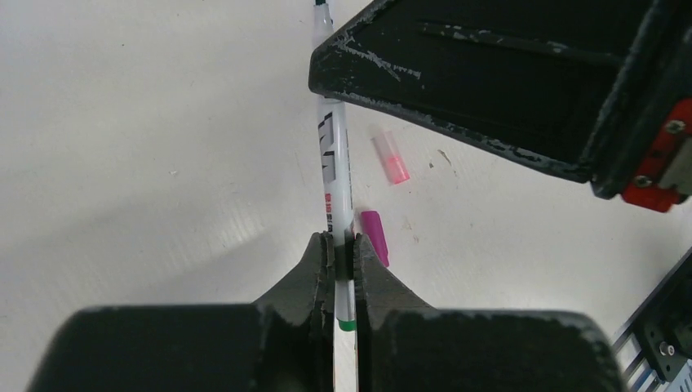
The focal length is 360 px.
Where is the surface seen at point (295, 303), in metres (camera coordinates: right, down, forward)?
(-0.013, 0.024, 0.083)

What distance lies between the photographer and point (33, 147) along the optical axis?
0.188 meters

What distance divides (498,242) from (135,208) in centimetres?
27.0

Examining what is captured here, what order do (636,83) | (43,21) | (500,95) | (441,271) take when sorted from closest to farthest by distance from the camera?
(636,83)
(500,95)
(43,21)
(441,271)

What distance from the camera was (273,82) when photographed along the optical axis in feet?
0.796

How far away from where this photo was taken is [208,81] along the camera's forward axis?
0.226 meters

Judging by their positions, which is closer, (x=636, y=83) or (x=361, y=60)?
(x=636, y=83)

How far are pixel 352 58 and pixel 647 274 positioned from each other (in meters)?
0.432

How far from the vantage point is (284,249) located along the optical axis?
9.12 inches

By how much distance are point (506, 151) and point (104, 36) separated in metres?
0.236

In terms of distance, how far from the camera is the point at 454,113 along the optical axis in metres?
0.093

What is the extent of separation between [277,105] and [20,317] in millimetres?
182

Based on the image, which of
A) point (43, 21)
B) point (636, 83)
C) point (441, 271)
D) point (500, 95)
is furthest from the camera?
point (441, 271)

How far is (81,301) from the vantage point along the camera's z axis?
0.615ft

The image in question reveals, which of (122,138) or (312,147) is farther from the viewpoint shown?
(312,147)

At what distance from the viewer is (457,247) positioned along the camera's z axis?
28.3 cm

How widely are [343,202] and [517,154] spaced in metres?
0.070

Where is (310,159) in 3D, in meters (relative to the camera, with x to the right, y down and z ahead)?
(-0.028, -0.028, 0.246)

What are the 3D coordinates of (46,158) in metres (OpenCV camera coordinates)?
(-0.165, -0.022, 0.189)

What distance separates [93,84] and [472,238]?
0.921 ft

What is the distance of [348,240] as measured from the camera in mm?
138

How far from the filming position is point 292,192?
23.8 cm

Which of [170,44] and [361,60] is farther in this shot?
[170,44]
